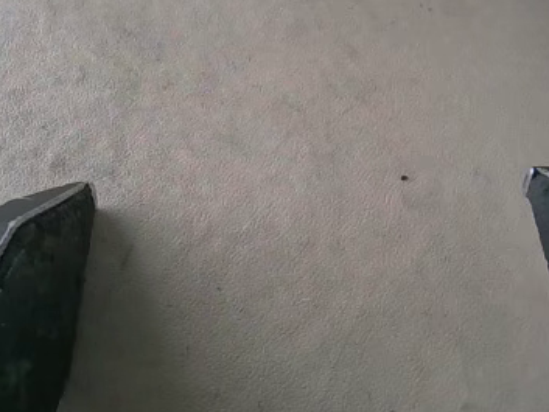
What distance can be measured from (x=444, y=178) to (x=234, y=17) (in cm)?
5.4

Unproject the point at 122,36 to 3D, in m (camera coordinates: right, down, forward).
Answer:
(-0.030, -0.033, 0.118)

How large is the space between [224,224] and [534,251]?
2.22 inches

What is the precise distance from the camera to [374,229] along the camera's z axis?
0.110 meters

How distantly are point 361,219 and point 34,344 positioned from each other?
0.193 feet

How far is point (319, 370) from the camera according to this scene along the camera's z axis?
9.5cm

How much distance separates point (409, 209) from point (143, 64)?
0.186 ft

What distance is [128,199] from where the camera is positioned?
0.104 metres

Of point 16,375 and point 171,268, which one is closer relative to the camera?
point 16,375

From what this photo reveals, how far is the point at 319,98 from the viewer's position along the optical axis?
0.122 metres

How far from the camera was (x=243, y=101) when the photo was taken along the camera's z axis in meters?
0.117

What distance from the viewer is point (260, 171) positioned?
0.111m

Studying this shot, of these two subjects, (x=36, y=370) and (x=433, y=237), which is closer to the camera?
(x=36, y=370)

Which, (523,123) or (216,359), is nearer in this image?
(216,359)

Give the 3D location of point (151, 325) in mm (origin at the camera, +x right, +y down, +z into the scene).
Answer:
(-19, 18, 94)

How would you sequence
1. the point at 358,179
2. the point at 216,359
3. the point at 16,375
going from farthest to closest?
the point at 358,179
the point at 216,359
the point at 16,375

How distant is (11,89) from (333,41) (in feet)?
0.214

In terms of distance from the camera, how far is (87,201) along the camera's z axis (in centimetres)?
9.7

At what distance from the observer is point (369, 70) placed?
0.420ft

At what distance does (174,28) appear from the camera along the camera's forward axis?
12.2 centimetres

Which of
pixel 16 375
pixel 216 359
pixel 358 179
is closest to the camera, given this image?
pixel 16 375

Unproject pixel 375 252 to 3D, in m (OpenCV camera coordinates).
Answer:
(0.017, 0.008, 0.107)

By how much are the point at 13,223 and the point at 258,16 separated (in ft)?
0.249
